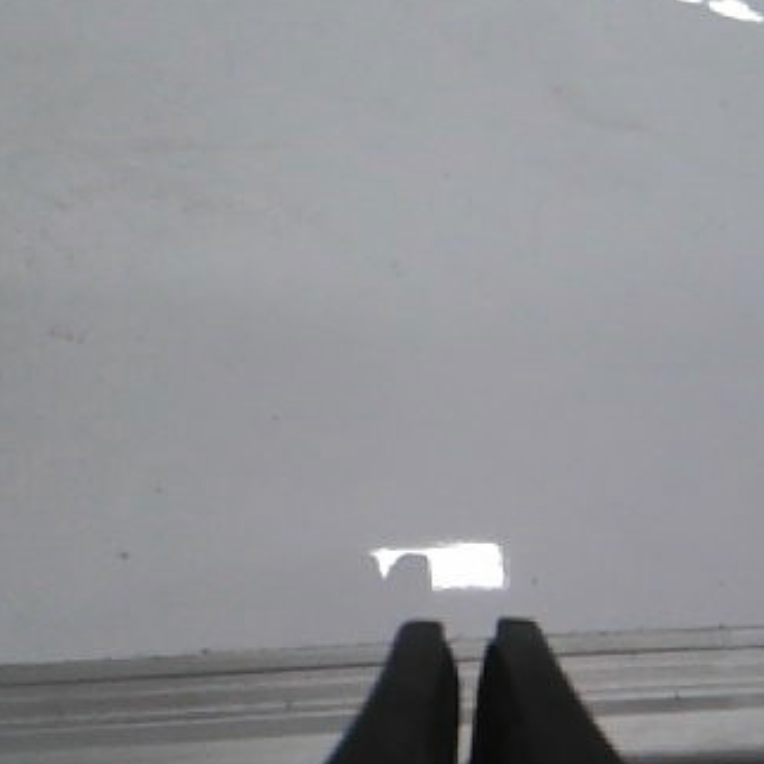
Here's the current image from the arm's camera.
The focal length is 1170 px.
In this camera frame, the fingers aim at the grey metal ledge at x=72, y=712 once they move down.
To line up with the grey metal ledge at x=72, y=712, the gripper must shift left.
